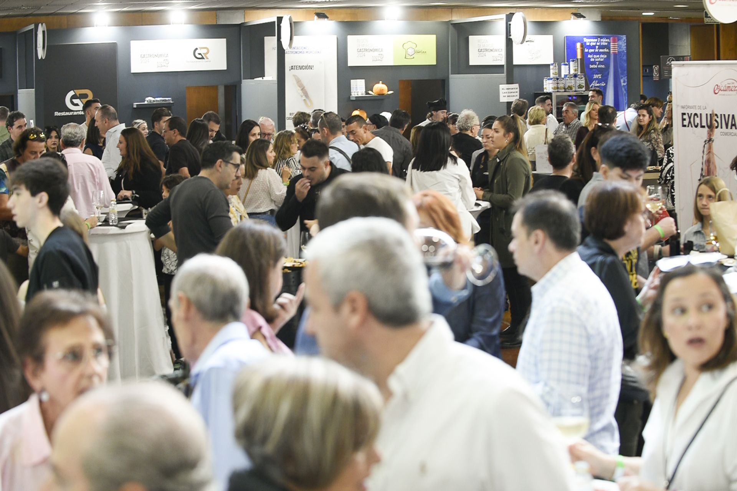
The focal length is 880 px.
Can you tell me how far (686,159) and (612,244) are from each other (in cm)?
399

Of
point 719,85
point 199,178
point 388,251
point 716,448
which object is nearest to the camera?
point 388,251

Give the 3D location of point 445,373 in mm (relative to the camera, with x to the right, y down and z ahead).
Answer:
(135, 225, 1556)

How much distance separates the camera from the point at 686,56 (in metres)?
24.4

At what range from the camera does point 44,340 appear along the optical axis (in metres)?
2.19

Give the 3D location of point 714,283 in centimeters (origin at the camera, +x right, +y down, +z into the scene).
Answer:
(91, 10, 233)

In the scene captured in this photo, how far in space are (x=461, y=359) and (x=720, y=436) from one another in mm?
928

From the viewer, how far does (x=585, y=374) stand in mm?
2537

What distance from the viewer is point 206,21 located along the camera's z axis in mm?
17938

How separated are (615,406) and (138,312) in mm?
4024

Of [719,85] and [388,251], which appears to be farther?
[719,85]

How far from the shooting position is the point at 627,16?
75.8 ft

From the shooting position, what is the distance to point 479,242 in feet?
26.3

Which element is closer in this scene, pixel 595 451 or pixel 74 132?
pixel 595 451

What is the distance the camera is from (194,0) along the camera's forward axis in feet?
47.9

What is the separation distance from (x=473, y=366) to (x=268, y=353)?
0.88m

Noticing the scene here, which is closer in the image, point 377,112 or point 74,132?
point 74,132

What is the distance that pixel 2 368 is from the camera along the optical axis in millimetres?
2602

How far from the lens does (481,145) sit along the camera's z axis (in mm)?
9289

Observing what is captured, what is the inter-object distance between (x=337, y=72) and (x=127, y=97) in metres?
4.12

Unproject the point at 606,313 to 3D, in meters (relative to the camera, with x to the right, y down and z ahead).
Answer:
(0.72, 0.20, 2.66)

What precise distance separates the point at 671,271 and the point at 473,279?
65cm

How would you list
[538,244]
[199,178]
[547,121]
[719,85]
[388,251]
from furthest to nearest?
[547,121]
[719,85]
[199,178]
[538,244]
[388,251]
